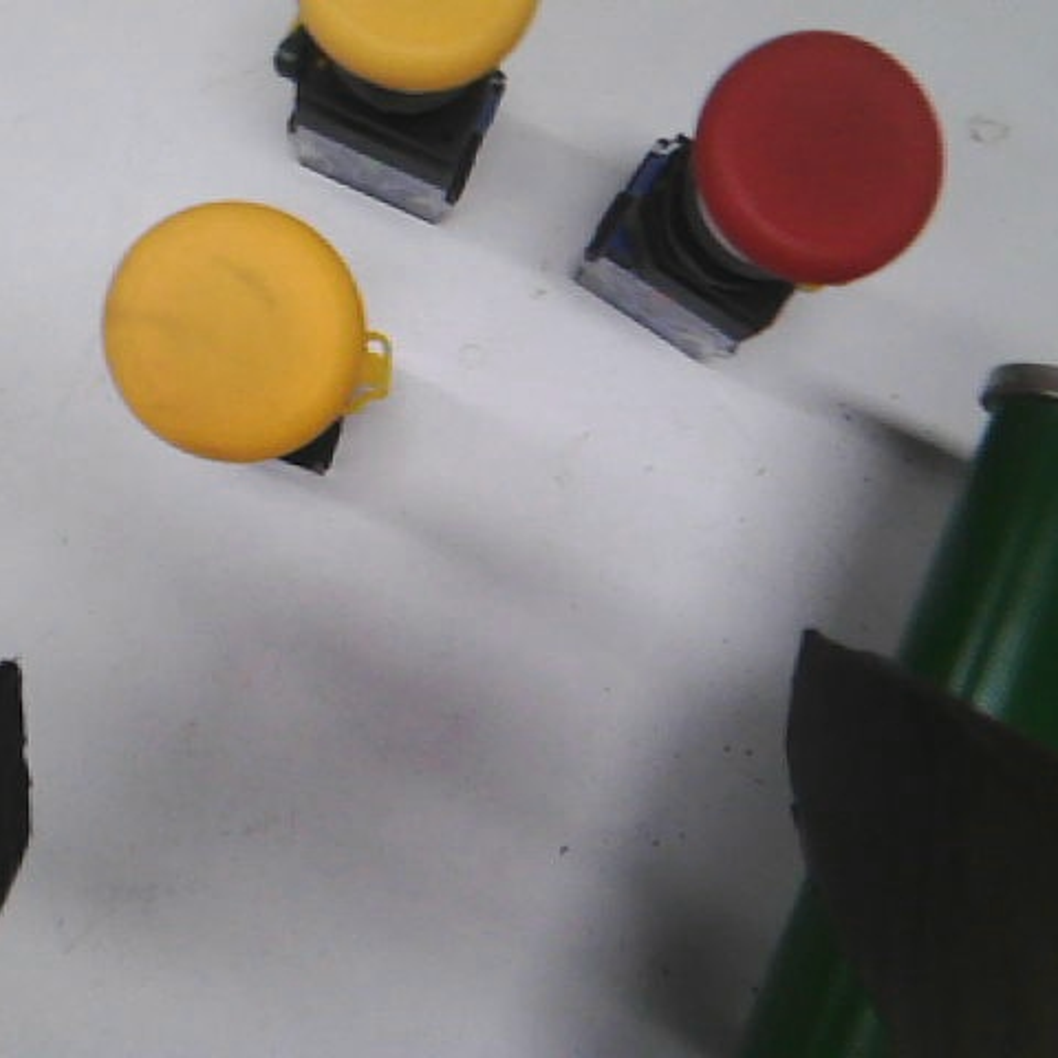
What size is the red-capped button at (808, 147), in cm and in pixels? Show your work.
Physical size ≈ 3.8 cm
Edges: (730, 69), (906, 245)
Apparent size = √((906 - 730)² + (245 - 69)²) = 249 px
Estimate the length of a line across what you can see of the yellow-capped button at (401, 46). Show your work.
Physical size ≈ 2.9 cm
Edges: (320, 46), (514, 46)
Apparent size = 514 - 320 = 194 px
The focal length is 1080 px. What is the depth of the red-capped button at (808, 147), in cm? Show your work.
Depth = focal length × physical size / apparent size = 1080 × 3.8 / 249 = 16.5 cm
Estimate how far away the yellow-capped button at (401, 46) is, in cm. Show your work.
Depth = focal length × physical size / apparent size = 1080 × 2.9 / 194 = 16.1 cm
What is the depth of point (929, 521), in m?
0.239
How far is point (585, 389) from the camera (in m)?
0.237
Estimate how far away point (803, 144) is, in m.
0.165
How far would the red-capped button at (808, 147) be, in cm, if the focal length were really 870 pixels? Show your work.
Depth = focal length × physical size / apparent size = 870 × 3.8 / 249 = 13.3 cm
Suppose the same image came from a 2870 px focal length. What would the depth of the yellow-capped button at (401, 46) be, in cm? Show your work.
Depth = focal length × physical size / apparent size = 2870 × 2.9 / 194 = 42.9 cm
